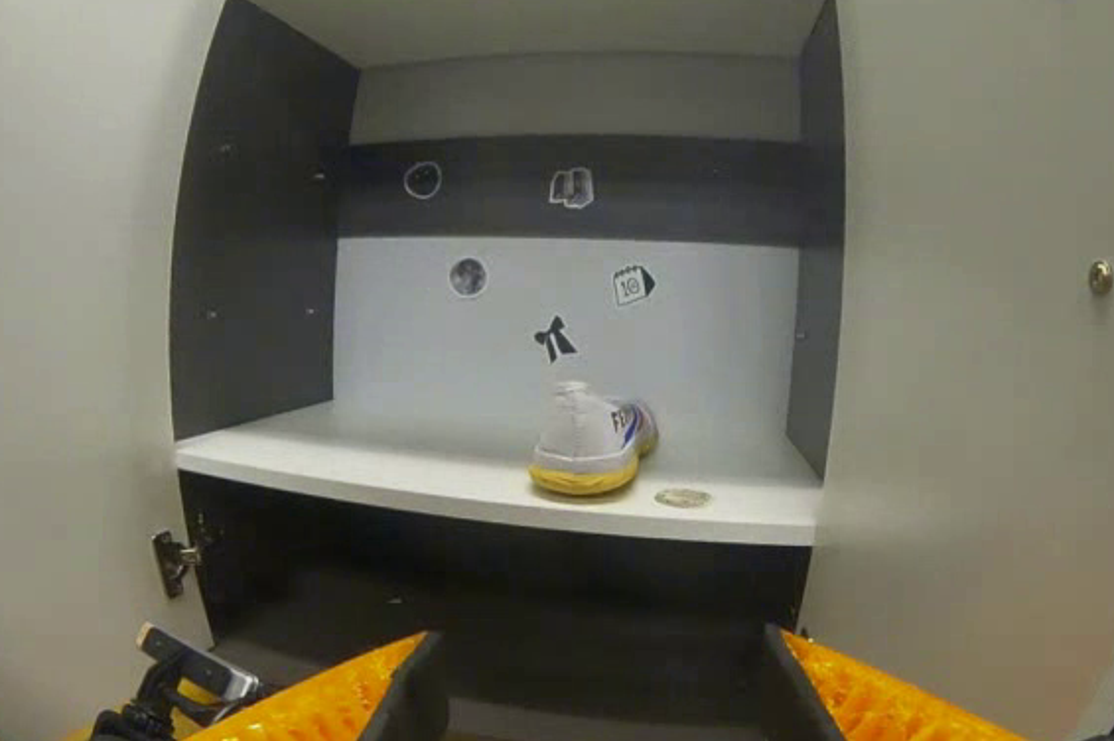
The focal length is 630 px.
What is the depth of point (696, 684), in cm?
44.2
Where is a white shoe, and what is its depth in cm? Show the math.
Position in the image: (598, 432)
Opposite edges: (544, 430), (639, 457)
Span in the image = sqrt((639 - 544)**2 + (457 - 430)**2) = 99 px
Real span ~ 6.7 cm
Depth = focal length * real span / span in the image = 630 * 6.7 / 99 = 42.6 cm
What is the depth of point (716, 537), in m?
0.371
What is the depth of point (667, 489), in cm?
43.4
